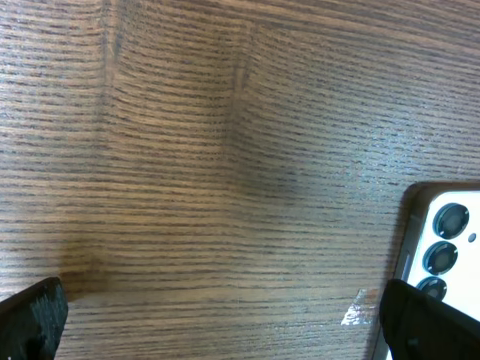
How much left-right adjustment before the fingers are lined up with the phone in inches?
4 to the right

